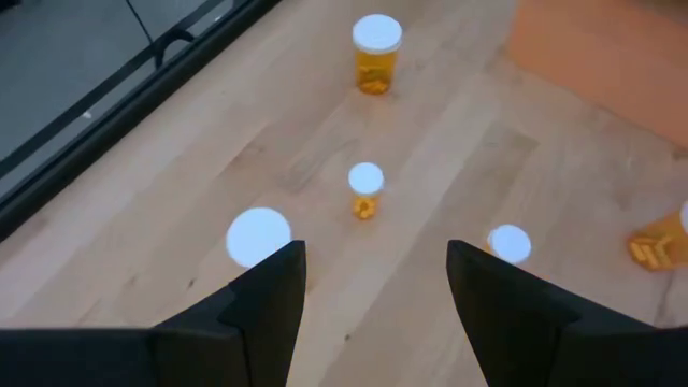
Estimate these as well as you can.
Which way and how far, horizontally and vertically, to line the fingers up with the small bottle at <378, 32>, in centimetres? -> 1.8cm right and 8.8cm up.
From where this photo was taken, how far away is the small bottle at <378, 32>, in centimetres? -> 31.5cm.
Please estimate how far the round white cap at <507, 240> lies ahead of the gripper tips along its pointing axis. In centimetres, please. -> 11.7cm.
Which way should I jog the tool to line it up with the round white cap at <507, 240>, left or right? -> Right.
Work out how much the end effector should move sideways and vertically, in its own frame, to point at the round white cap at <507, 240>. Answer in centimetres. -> 10.0cm right and 5.4cm down.
